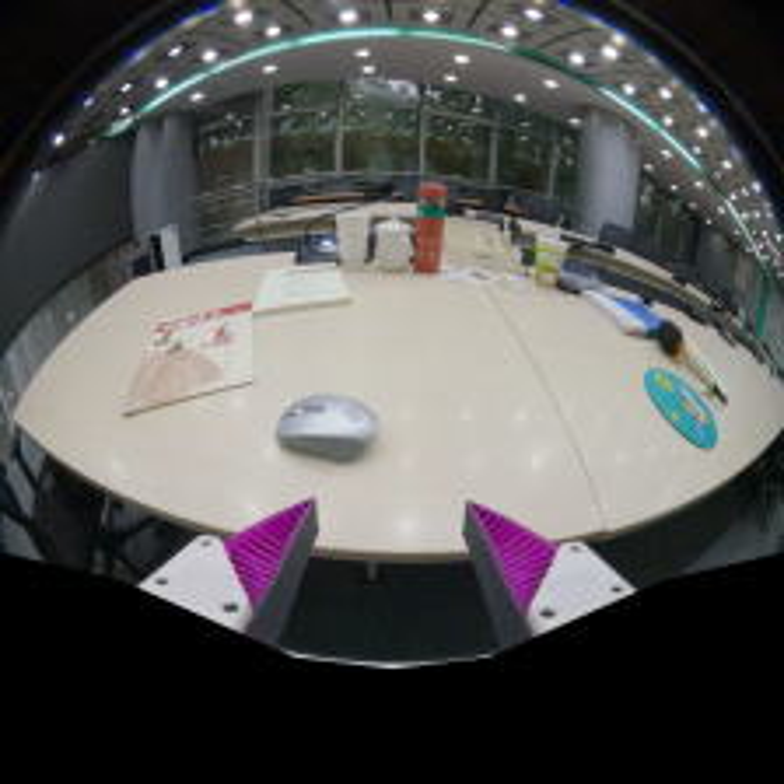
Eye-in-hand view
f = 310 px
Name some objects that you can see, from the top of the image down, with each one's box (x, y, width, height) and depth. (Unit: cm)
1. red bottle: [413, 182, 35, 91], 59.4 cm
2. white lidded mug: [374, 217, 39, 56], 66.0 cm
3. white notebook: [252, 262, 98, 53], 58.3 cm
4. magazine: [441, 266, 84, 24], 70.7 cm
5. white notebook: [581, 290, 67, 46], 54.9 cm
6. magazine: [122, 301, 130, 112], 41.1 cm
7. silver computer mouse: [276, 396, 102, 66], 26.7 cm

